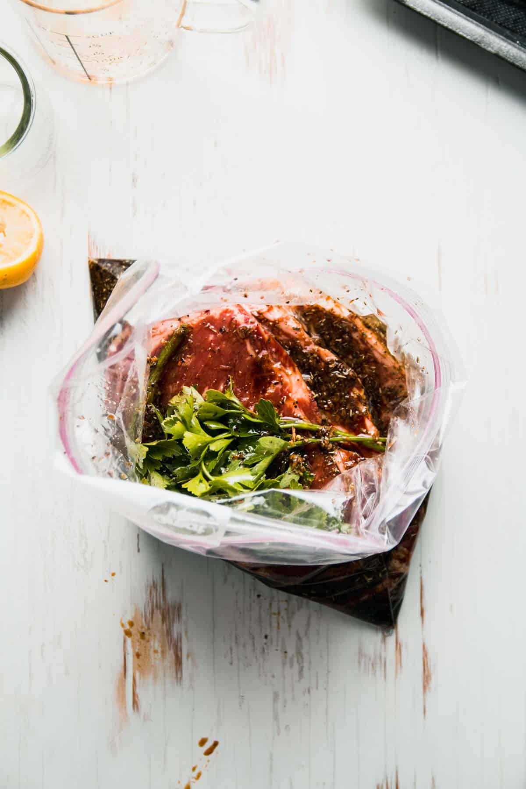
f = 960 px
**Question:** Planning a pinch grasp: is the plastic zip top bag at <309, 363> narrower than the 20 in finger gap?
**Answer:** yes

**Question:** Planning a pinch grasp: is the fresh parsley sprig at <230, 446> narrower than the 4.4 in finger gap?
**Answer:** yes

**Question:** Okay, and how long is the fresh parsley sprig at <230, 446>? Answer in a sentence.
**Answer:** The longest visible dimension of the fresh parsley sprig at <230, 446> is 5.7 in.

**Question:** What's the camera's distance to the fresh parsley sprig at <230, 446>? Answer in a sentence.
**Answer:** The fresh parsley sprig at <230, 446> is at a depth of 22.5 in.

**Question:** So how far away from us is the parsley stem at <345, 439> in this picture? Answer in a sentence.
**Answer:** From the lens, the parsley stem at <345, 439> is about 22.7 in away.

